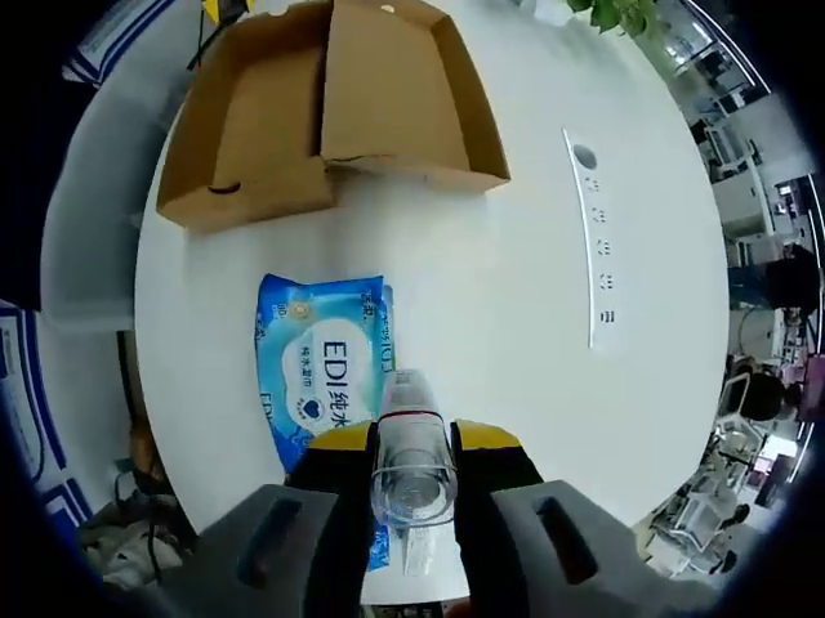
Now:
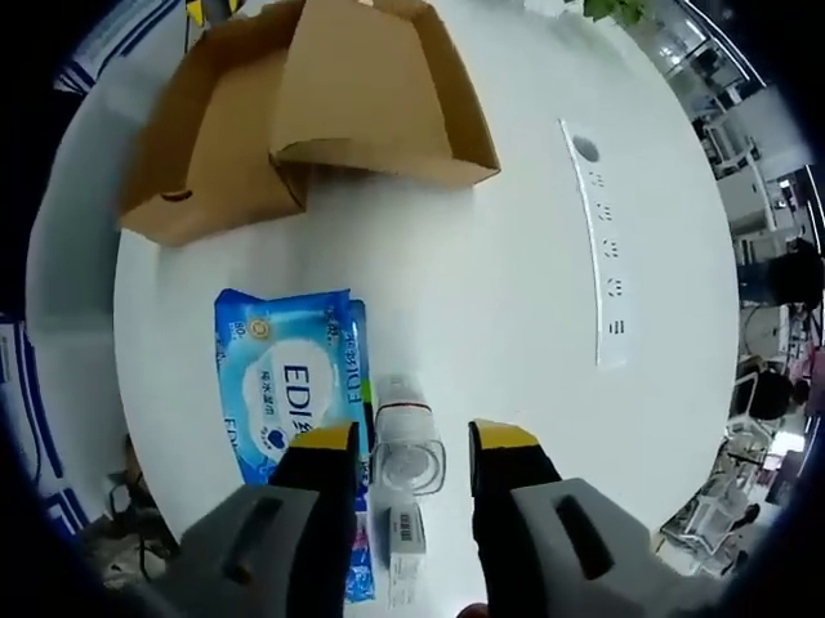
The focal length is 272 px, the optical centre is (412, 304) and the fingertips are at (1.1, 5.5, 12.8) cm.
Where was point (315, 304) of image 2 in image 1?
[353, 288]
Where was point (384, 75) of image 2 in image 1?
[409, 88]
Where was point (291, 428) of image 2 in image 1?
[327, 397]
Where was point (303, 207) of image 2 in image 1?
[335, 203]
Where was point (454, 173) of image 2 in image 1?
[470, 181]
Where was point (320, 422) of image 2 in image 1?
[354, 392]
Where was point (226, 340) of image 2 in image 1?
[267, 320]
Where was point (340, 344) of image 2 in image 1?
[376, 322]
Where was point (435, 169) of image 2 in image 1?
[454, 178]
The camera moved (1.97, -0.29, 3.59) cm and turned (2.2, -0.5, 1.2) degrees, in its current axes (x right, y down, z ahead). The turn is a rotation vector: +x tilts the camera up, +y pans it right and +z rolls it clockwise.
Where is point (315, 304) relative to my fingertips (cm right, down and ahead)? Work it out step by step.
Same point in image 1: (353, 288)
Lens distortion: too large to triangulate
Estimated depth ~ 17.0 cm
Right of the camera ~ -6.4 cm
Down from the camera ~ 0.0 cm
Offset = (right, down, depth) - fingertips = (-6.4, 0.0, 17.0) - (1.1, 5.5, 12.8) = (-7.5, -5.5, 4.2) cm
Between the fingers? no
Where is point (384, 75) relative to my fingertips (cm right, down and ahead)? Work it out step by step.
Same point in image 1: (409, 88)
Lens distortion: too large to triangulate
Estimated depth ~ 17.7 cm
Right of the camera ~ -2.5 cm
Down from the camera ~ -20.4 cm
Offset = (right, down, depth) - fingertips = (-2.5, -20.4, 17.7) - (1.1, 5.5, 12.8) = (-3.6, -25.9, 4.9) cm
Between the fingers? no
